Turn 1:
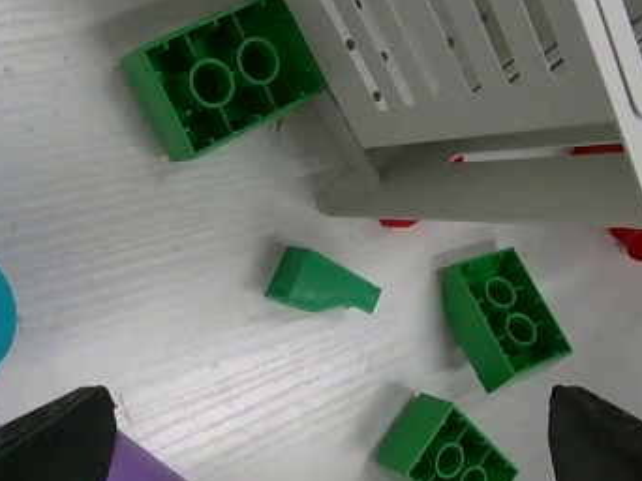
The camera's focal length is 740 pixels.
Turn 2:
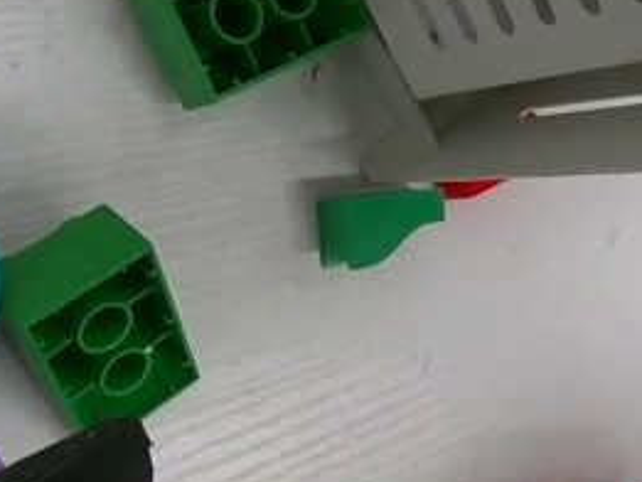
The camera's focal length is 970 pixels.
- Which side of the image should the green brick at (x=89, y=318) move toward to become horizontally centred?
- Right
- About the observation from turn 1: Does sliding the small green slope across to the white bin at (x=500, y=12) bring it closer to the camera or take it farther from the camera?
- Closer
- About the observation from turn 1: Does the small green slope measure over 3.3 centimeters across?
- No
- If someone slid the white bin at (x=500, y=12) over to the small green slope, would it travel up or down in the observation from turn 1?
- Down
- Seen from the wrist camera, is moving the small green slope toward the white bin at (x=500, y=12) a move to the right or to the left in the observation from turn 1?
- Right
